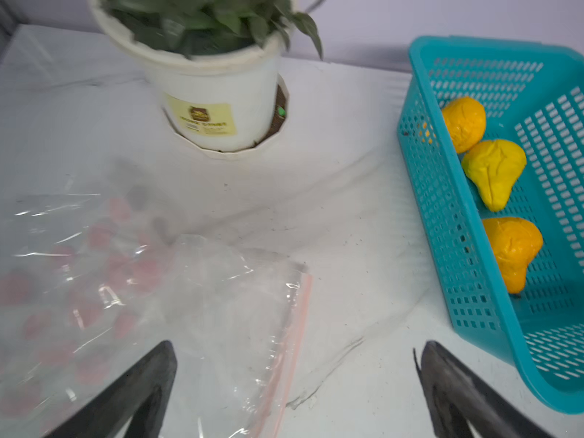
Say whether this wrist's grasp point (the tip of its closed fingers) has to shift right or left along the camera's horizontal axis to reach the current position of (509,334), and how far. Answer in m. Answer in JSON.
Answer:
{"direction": "right", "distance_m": 0.166}

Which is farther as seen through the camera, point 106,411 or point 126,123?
point 126,123

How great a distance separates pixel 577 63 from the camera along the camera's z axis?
0.968ft

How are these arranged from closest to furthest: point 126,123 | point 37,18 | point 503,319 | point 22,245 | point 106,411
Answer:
point 106,411
point 503,319
point 22,245
point 126,123
point 37,18

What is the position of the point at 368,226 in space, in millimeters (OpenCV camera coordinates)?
(98, 8, 308)

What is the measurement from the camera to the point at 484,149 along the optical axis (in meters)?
0.326

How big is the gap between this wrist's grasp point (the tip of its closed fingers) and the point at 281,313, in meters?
0.173

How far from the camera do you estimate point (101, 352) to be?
238 mm

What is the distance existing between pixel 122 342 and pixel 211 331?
0.081m

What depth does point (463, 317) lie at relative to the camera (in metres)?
0.251

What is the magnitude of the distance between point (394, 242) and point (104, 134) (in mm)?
383

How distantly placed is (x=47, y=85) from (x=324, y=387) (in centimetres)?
48.2

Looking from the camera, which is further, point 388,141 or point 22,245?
point 388,141

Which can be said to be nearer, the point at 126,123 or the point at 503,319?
the point at 503,319

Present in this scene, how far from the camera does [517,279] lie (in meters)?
0.282

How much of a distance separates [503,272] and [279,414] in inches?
11.62

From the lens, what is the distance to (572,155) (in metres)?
0.316

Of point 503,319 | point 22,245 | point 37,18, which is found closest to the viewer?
point 503,319

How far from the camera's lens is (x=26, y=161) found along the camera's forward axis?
11.63 inches

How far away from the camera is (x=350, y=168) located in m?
0.334

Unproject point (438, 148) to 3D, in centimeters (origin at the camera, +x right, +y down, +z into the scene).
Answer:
(15.7, -7.1, 25.4)

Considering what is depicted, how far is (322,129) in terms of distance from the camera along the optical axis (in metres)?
0.351

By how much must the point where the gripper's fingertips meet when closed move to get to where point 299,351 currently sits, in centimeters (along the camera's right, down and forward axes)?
(0.3, 7.7, 15.6)

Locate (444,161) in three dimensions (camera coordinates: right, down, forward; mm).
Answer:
(158, -55, 245)

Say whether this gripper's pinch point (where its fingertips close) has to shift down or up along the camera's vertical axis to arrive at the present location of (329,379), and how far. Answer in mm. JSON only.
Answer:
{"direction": "down", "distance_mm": 102}

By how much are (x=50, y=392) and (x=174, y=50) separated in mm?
290

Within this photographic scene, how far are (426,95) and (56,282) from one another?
1.402 ft
